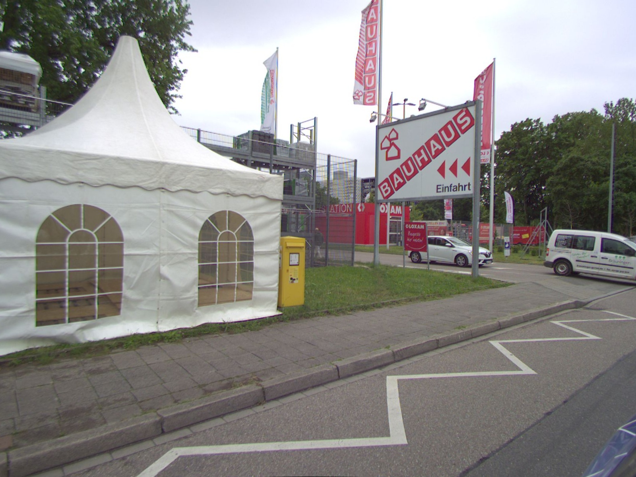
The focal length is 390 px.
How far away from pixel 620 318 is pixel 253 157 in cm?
1031

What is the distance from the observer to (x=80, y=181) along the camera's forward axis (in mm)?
4920

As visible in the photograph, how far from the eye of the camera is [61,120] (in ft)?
20.0

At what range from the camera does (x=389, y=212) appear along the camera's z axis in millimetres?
35274

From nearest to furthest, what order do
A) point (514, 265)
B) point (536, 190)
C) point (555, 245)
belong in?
point (555, 245) < point (514, 265) < point (536, 190)

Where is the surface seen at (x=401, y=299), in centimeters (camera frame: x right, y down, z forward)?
(185, 130, 875)

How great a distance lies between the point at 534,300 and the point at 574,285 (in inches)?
182

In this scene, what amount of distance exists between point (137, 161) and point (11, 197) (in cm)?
147

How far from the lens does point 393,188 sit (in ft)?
48.7

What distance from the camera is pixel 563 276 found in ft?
49.1

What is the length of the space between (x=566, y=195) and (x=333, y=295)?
52467mm

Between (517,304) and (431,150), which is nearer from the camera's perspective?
(517,304)

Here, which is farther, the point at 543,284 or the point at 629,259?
the point at 629,259

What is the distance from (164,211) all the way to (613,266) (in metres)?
15.7

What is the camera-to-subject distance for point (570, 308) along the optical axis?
9.24 metres

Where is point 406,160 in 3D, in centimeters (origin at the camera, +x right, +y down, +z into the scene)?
(323, -274, 1447)

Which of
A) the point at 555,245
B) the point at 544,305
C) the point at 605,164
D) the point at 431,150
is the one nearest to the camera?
the point at 544,305

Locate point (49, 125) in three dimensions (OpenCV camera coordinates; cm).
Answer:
(-417, -170, 608)

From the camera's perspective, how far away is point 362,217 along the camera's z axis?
33.7 meters

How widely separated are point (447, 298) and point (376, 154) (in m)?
7.59

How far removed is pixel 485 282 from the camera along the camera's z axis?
1156cm

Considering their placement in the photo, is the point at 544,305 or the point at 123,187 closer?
the point at 123,187

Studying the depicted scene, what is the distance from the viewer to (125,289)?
17.4 ft
